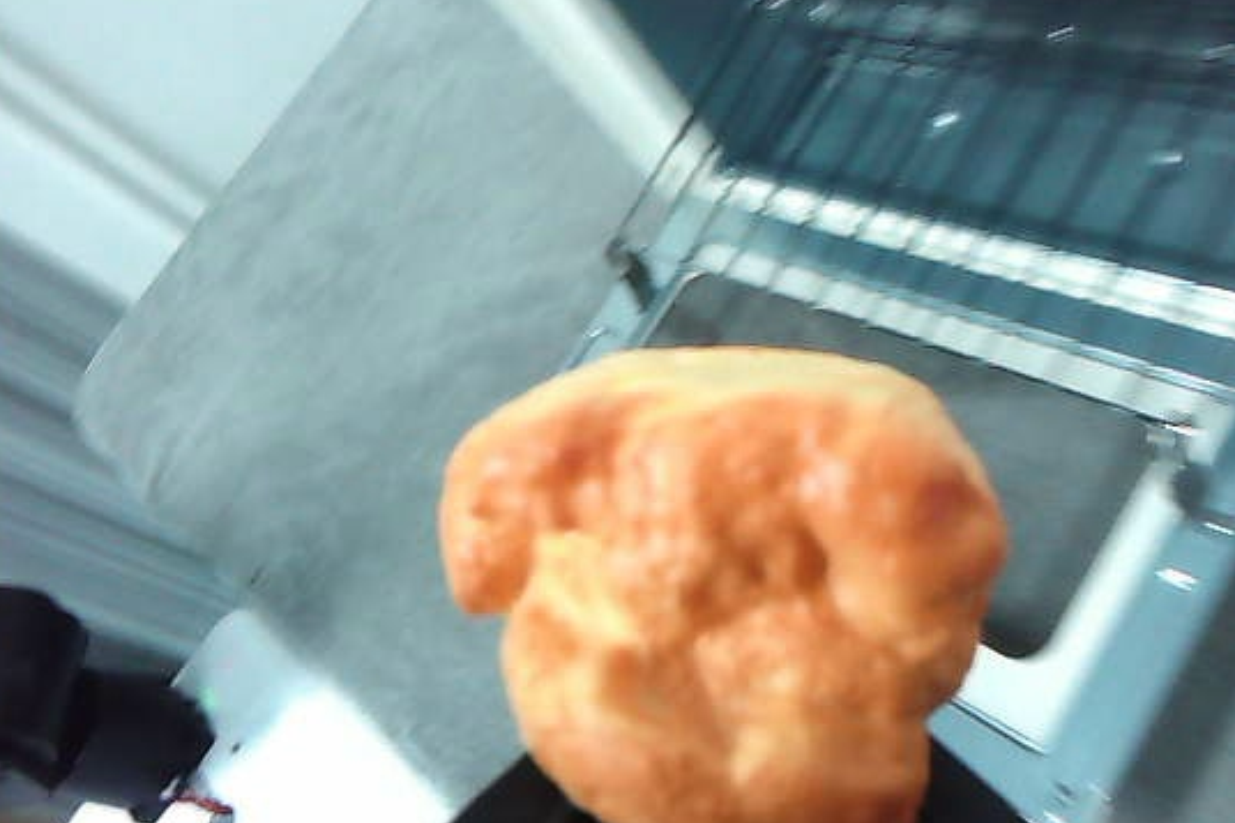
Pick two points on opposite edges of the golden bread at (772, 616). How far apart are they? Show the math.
Real size: about 4.6 cm
Opposite edges: (441, 517), (964, 674)
Size in pixels = sqrt((964 - 441)^2 + (674 - 517)^2) = 546 px
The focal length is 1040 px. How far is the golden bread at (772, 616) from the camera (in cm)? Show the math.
Distance from the camera = focal length * real size / size in pixels = 1040 * 4.6 / 546 = 8.8 cm
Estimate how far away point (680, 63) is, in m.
0.430
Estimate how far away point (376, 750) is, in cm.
47.6
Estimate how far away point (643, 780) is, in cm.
7.7
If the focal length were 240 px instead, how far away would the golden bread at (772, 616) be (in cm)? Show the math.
Distance from the camera = focal length * real size / size in pixels = 240 * 4.6 / 546 = 2.0 cm
